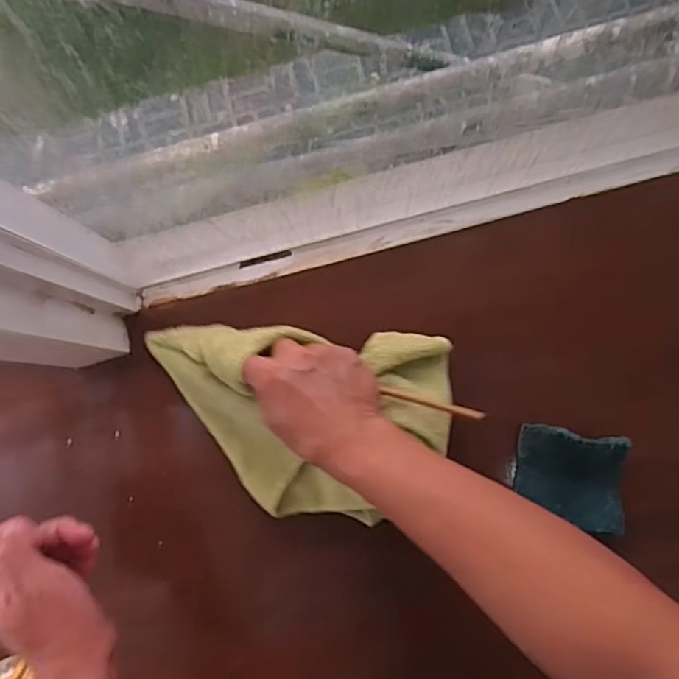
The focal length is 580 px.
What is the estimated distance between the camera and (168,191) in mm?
1108

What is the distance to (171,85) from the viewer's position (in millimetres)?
2639

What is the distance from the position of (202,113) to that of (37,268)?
8.479 ft

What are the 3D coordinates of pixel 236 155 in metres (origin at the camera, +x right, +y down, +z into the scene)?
(-0.197, -0.353, 1.109)

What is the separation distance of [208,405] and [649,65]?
1.062 metres

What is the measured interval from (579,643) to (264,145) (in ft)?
3.307

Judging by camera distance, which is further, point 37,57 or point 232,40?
point 232,40

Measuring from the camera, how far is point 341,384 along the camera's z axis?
372 mm

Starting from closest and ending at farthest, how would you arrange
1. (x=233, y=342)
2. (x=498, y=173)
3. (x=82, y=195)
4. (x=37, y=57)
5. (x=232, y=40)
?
1. (x=37, y=57)
2. (x=233, y=342)
3. (x=498, y=173)
4. (x=82, y=195)
5. (x=232, y=40)

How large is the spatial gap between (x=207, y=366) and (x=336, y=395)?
0.350 ft

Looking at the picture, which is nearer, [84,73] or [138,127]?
[84,73]

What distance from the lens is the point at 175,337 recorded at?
44.0 cm

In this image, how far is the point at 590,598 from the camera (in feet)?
0.926

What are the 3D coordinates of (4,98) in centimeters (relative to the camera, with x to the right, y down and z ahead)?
(-11.5, -8.3, 19.9)

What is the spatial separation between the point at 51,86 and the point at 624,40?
1.178 meters

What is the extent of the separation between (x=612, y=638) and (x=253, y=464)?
10.01 inches

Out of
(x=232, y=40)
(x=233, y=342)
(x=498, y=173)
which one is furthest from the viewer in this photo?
(x=232, y=40)

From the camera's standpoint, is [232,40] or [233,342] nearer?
[233,342]

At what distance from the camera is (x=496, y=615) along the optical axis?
12.21 inches

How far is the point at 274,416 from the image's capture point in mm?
370

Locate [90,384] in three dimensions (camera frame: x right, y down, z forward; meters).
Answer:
(-0.327, 0.058, 0.760)

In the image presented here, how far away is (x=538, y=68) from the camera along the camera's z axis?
1114 mm

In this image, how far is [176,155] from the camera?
1.105m
